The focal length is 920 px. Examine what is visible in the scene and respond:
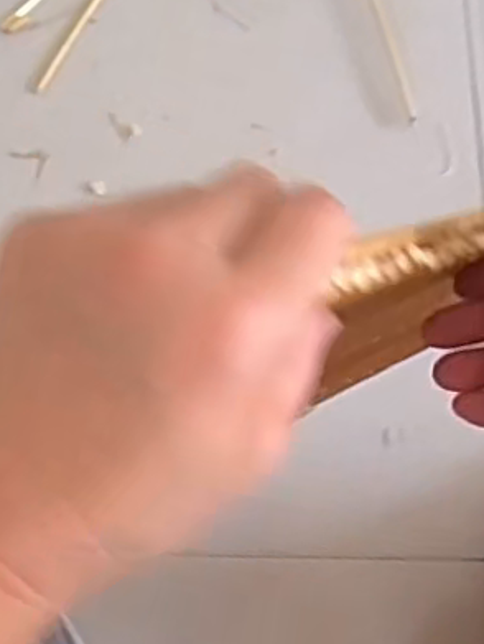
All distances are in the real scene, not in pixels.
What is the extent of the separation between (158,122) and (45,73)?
12.9 centimetres

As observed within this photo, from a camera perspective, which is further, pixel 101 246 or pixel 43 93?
pixel 43 93

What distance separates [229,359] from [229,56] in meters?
0.790

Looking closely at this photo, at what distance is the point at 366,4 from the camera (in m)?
0.972

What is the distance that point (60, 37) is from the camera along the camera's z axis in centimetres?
94.8

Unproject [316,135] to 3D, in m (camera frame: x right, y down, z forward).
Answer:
(0.072, -0.180, 0.906)

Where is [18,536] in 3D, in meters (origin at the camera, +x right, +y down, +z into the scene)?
(-0.052, 0.050, 0.212)

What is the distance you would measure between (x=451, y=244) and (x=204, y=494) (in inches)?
4.63

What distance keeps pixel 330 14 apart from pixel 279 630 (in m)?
0.662

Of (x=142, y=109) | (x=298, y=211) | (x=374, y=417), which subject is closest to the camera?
(x=298, y=211)

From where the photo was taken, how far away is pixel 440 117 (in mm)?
921

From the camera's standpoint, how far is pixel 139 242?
20.5 centimetres

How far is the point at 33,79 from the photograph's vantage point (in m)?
0.927

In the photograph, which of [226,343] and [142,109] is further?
[142,109]

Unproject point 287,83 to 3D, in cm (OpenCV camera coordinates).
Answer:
(4.5, -23.7, 93.1)

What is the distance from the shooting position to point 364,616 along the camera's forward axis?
94.5 centimetres

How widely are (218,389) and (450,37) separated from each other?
2.783 feet

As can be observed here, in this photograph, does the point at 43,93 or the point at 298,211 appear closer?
the point at 298,211

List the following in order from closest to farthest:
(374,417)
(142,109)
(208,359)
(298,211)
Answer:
(208,359)
(298,211)
(374,417)
(142,109)

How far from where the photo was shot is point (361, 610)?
37.42 inches

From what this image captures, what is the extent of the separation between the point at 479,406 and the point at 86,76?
0.707m

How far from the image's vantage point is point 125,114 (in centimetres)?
91.6

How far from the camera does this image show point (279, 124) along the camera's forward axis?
909 mm
